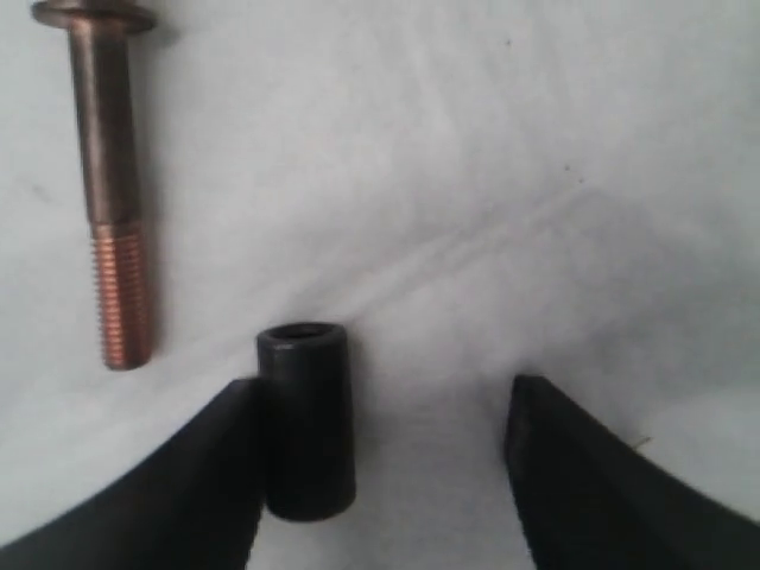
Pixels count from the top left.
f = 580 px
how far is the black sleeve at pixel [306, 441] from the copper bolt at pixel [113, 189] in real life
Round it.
about 0.06 metres
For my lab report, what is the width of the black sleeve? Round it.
about 0.02 metres
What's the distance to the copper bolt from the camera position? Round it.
about 0.11 metres
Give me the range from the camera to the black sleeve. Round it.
about 0.11 metres
